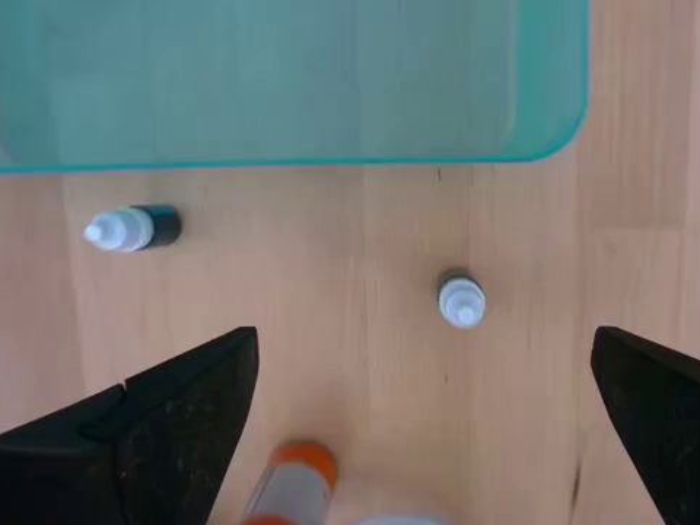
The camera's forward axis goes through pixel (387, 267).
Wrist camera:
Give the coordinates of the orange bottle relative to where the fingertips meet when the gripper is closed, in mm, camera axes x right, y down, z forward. (-49, 73, 78)
